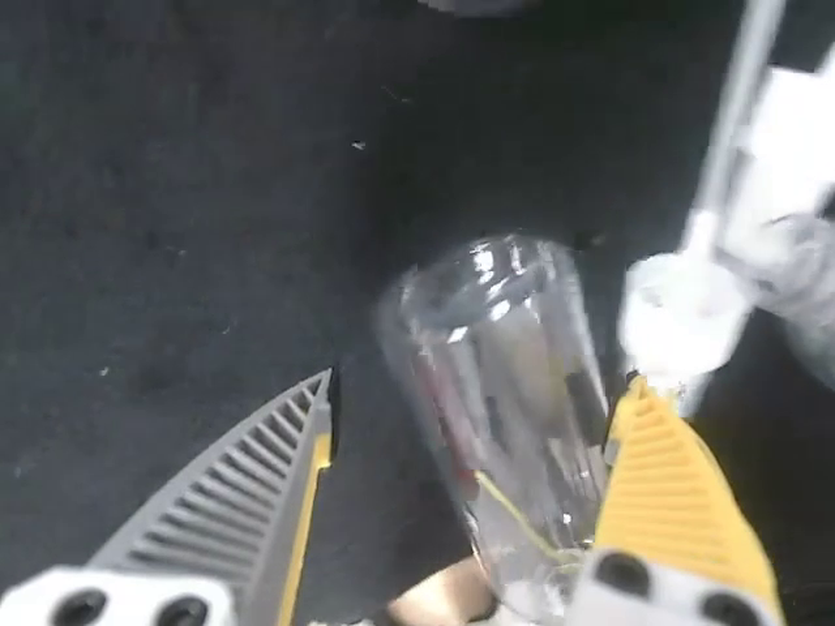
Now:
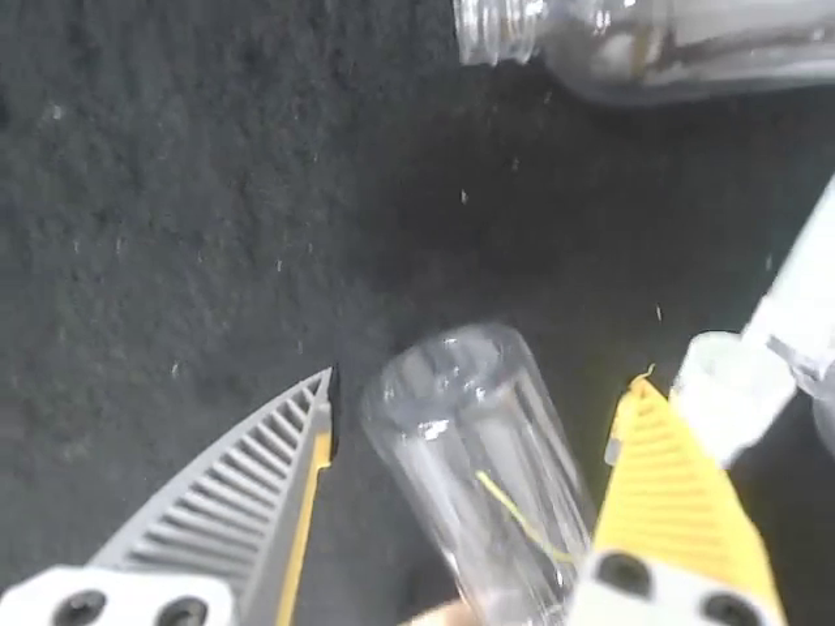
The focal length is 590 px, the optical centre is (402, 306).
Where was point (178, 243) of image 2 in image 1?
[85, 237]
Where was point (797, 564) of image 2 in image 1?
[782, 485]
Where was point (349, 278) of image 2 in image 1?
[267, 250]
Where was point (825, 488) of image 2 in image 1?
[802, 405]
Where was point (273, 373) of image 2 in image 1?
[209, 357]
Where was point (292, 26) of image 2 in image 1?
out of view
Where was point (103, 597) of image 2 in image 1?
on the gripper
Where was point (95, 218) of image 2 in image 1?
out of view
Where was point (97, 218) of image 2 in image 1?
out of view
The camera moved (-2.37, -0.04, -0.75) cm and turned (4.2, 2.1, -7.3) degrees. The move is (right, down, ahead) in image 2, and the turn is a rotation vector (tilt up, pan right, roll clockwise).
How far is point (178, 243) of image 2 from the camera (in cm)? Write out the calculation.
Same point in image 1: (85, 237)
Lens distortion: small
Corrected for the turn = (85, 237) rotated by (-4.2, -2.1, 7.3) degrees = (68, 238)
Shift in x = 68 − 178 = -110 px
Pixels from centre = 68 − 402 = -334 px
Depth = (focal length × move right − pixels from centre × move ahead) ÷ shift = (590 × (-2.37) − (-334) × (-0.75)) ÷ (-110) = (-1398.3 − 250.5) ÷ (-110) = -1648.8 ÷ (-110) = 15.0 cm
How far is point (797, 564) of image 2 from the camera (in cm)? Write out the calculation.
Same point in image 1: (782, 485)
Lens distortion: small
Corrected for the turn = (782, 485) rotated by (-4.2, -2.1, 7.3) degrees = (734, 575)
Shift in x = 734 − 797 = -63 px
Pixels from centre = 734 − 402 = 332 px
Depth = (focal length × move right − pixels from centre × move ahead) ÷ shift = (590 × (-2.37) − 332 × (-0.75)) ÷ (-63) = (-1398.3 − (-249)) ÷ (-63) = -1149.3 ÷ (-63) = 18.2 cm
